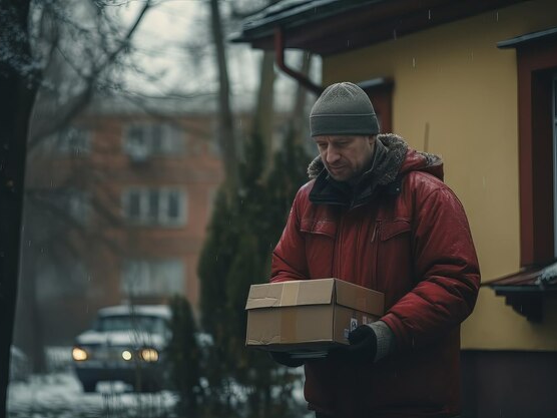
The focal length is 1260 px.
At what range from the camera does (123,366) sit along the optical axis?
2030cm

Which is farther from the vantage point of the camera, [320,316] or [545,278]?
[545,278]

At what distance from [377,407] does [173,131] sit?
59088 millimetres

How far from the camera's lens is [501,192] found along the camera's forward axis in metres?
10.6

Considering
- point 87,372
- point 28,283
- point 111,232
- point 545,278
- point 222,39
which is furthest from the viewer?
point 111,232

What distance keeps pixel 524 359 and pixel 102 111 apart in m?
26.7

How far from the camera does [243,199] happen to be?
14298 millimetres

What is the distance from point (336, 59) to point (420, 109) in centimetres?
184

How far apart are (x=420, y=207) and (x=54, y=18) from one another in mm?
7364

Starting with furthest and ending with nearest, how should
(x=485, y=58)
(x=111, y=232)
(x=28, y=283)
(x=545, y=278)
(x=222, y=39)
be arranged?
(x=111, y=232)
(x=28, y=283)
(x=222, y=39)
(x=485, y=58)
(x=545, y=278)

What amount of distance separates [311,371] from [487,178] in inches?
254

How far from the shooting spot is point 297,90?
2851 cm

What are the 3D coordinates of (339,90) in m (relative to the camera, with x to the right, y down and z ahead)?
(0.23, -0.44, 4.73)

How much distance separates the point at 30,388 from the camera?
897 inches

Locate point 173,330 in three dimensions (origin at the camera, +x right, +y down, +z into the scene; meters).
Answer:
(-1.21, 1.40, 14.54)

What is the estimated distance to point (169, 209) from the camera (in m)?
62.8

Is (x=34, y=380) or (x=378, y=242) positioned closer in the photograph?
(x=378, y=242)

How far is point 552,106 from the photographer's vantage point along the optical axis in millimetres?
10188

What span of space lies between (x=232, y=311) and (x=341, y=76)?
9.27 feet

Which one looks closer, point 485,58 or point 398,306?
point 398,306

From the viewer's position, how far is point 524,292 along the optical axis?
9.55 metres

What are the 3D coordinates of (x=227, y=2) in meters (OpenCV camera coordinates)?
(-0.96, -3.90, 23.75)

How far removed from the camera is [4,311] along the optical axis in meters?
10.6
